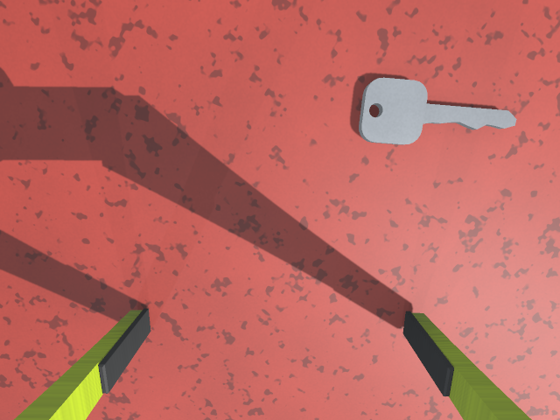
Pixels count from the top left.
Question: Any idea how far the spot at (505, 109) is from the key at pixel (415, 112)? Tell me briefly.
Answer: Around 1.1 inches, point to point.

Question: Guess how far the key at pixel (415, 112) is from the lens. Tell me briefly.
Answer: About 3.3 inches.

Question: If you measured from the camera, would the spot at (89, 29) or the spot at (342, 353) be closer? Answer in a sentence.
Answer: The spot at (89, 29) is closest.

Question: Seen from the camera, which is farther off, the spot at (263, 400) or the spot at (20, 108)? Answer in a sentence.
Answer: The spot at (263, 400) is the farther one.

